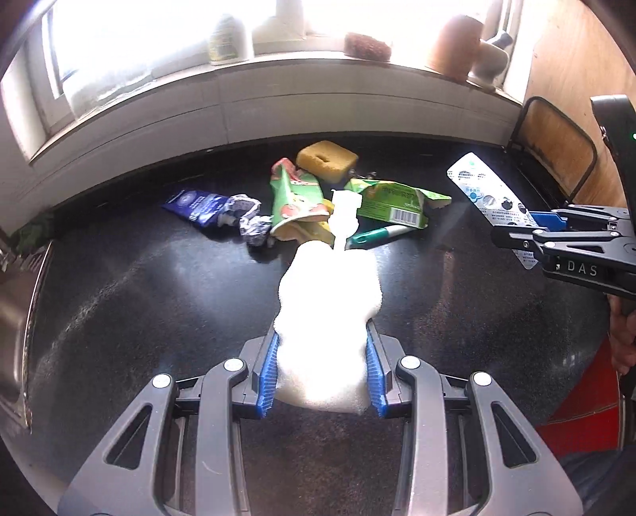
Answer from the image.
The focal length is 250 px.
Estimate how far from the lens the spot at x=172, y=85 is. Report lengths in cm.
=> 24.1 cm
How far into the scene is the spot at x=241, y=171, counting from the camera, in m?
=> 0.376 m
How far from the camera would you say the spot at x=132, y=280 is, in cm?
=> 25.1 cm
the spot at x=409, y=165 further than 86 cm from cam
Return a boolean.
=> False
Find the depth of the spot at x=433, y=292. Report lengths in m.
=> 0.262 m
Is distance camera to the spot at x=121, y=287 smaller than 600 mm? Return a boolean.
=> True
